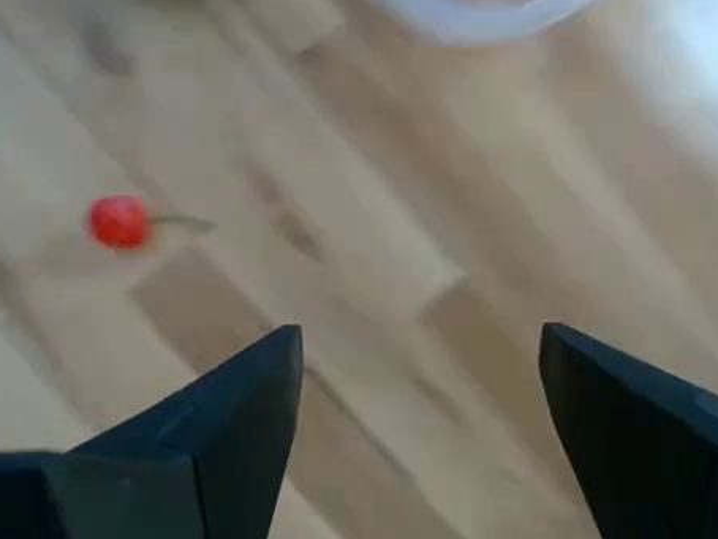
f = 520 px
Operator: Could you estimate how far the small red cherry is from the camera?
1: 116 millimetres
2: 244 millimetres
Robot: 2
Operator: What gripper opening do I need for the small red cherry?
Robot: 29 millimetres
